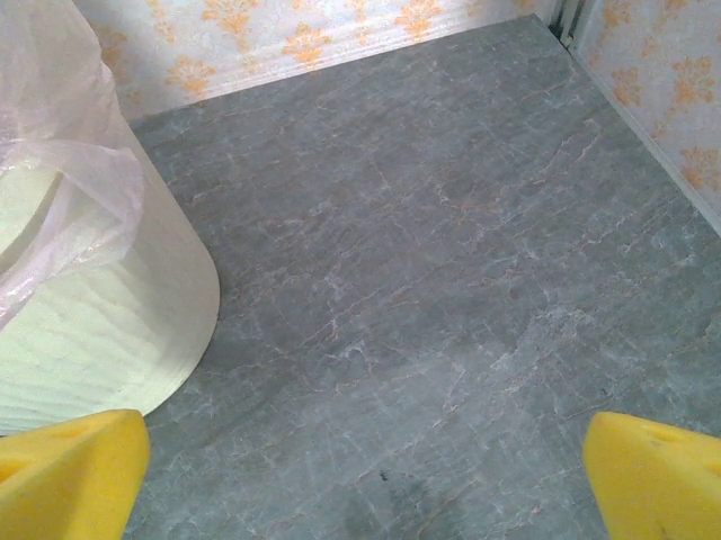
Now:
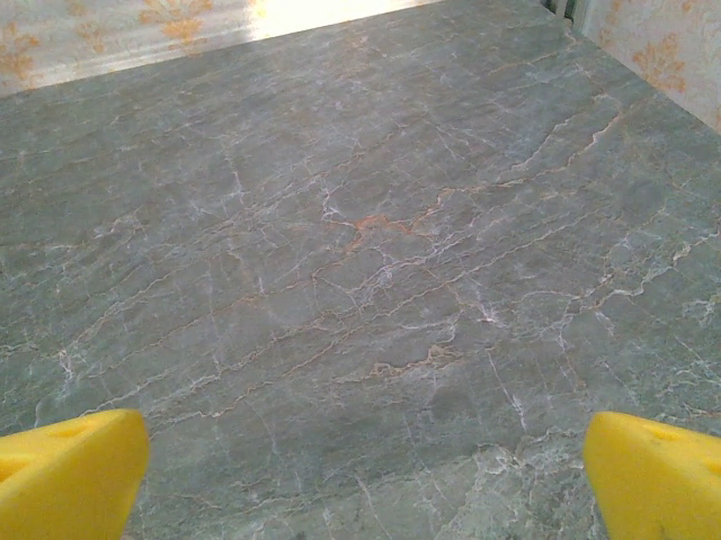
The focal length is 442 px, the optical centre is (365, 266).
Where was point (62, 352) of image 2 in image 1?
[326, 278]
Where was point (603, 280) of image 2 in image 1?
[583, 236]
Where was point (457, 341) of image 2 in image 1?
[518, 266]
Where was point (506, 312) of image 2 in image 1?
[539, 252]
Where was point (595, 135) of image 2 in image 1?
[584, 150]
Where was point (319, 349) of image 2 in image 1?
[455, 272]
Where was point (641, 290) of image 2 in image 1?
[600, 241]
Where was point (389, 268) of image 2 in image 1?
[481, 231]
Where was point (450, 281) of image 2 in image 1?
[512, 238]
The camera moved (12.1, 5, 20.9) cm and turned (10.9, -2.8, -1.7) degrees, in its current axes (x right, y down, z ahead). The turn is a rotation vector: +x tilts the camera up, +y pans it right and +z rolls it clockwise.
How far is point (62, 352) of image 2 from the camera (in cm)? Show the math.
In image 1: (326, 278)
Lens distortion: small
Corrected for the turn = (326, 278) rotated by (-10.9, 2.8, 1.7) degrees = (345, 363)
Shift in x = 345 - 62 = 283 px
Pixels from centre = 345 - 365 = -20 px
Depth = (focal length × move right - pixels from centre × move ahead) / shift = (442 × 12.1 - (-20) × 20.9) / 283 = (5348.2 - (-418)) / 283 = 5766.2 / 283 = 20.4 cm
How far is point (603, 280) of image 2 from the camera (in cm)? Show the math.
In image 1: (583, 236)
Lens distortion: small
Corrected for the turn = (583, 236) rotated by (-10.9, 2.8, 1.7) degrees = (612, 328)
Shift in y = 328 - 280 = 48 px
Pixels from centre = 328 - 266 = 62 px
Depth = (focal length × move down - pixels from centre × move ahead) / shift = (442 × 5 - 62 × 20.9) / 48 = (2210 - 1295.8) / 48 = 914.2 / 48 = 19.0 cm
